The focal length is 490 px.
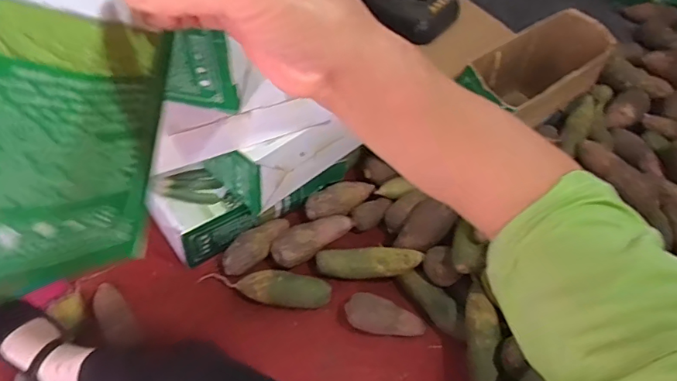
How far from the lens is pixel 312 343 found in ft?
2.93

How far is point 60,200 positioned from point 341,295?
0.75 meters

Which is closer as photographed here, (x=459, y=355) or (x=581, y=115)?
(x=459, y=355)

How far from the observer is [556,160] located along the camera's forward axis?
0.32m

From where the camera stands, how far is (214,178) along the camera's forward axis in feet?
3.17

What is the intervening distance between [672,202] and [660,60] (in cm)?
53.9

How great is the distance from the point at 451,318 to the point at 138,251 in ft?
2.27

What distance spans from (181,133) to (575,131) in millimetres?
861

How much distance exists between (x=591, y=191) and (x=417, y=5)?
3.187ft

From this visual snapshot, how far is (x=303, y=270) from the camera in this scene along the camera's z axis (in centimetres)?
96.9

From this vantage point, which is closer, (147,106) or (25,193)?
(25,193)

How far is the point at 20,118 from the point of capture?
0.729 ft

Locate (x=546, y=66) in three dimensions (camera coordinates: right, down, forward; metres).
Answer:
(0.519, -0.308, 1.234)

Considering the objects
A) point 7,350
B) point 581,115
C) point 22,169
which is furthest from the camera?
point 581,115

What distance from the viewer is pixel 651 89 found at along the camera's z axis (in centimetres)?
131.7

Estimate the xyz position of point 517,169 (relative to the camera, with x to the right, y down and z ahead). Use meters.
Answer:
(0.112, -0.013, 0.309)

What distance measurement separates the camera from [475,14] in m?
1.36

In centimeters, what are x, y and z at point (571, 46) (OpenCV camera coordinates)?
(54.4, -33.6, 115.7)

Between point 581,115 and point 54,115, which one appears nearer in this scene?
point 54,115

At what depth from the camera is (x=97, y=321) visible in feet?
2.83

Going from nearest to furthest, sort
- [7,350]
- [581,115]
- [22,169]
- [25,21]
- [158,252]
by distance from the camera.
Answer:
[25,21] < [22,169] < [7,350] < [158,252] < [581,115]

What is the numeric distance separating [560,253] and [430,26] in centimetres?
101.3

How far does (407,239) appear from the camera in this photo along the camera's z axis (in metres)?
0.99
